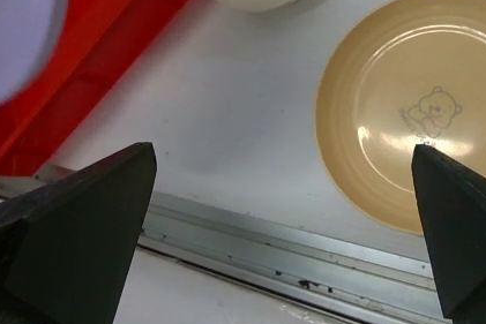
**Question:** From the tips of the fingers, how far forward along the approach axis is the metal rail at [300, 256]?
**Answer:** It's 7.5cm.

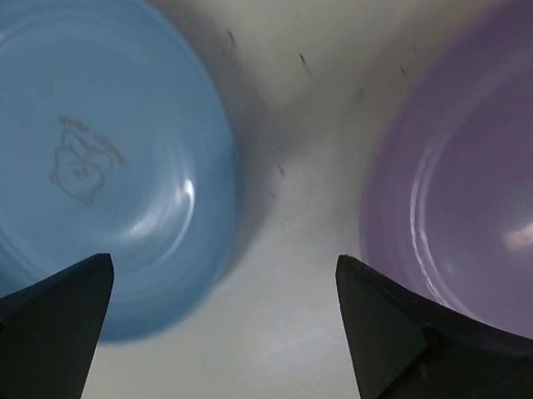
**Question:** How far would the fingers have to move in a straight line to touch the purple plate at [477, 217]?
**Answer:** The purple plate at [477, 217] is 12.3cm away.

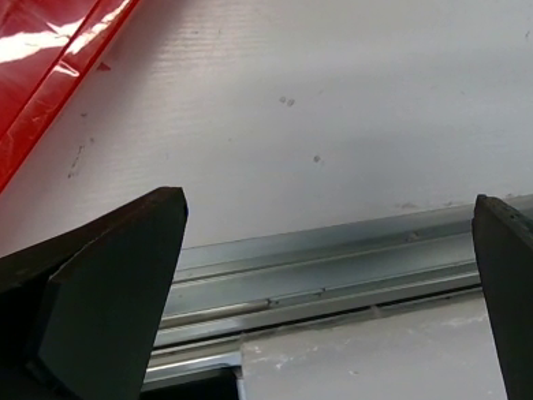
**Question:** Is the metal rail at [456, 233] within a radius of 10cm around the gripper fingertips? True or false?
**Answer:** false

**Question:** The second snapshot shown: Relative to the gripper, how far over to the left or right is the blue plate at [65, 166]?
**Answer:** Best guess: 9.5cm left.

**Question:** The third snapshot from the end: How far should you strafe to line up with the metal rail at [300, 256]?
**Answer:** 0.7cm right, approximately.

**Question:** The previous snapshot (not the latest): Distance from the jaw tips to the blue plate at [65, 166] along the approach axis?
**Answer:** About 9.0cm along the axis.

